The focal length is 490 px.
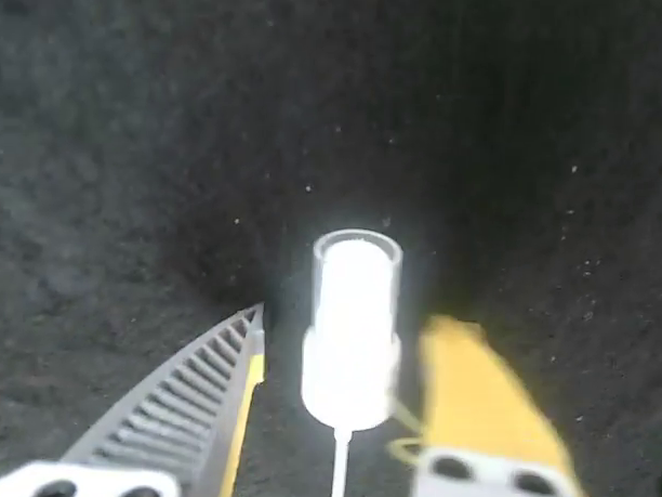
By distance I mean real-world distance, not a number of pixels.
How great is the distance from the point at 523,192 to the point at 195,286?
0.240ft

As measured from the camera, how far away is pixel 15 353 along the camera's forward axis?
10.8 centimetres

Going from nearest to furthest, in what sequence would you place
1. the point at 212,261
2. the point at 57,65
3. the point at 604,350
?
the point at 57,65, the point at 212,261, the point at 604,350

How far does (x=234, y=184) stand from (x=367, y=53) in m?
0.034

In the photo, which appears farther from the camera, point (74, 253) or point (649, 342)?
point (649, 342)

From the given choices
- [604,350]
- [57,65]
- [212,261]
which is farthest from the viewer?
[604,350]

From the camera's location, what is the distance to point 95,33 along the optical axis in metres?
0.077

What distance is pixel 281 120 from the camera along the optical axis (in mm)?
89

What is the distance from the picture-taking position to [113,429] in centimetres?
8.3

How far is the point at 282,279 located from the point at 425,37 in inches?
2.19

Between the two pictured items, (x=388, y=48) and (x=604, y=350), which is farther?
(x=604, y=350)

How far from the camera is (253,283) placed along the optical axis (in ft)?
0.353

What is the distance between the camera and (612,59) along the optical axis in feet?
0.306

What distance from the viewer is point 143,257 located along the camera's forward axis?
0.100 meters

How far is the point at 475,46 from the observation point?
0.288 feet

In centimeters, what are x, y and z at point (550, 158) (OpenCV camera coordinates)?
(4.5, -1.9, 10.3)

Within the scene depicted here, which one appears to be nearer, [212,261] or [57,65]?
[57,65]

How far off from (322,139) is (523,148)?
41mm

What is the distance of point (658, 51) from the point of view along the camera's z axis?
9.4 cm

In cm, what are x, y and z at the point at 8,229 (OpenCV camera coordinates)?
(-6.1, -0.4, 9.2)

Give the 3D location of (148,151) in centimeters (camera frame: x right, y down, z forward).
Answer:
(-3.3, -1.8, 8.8)
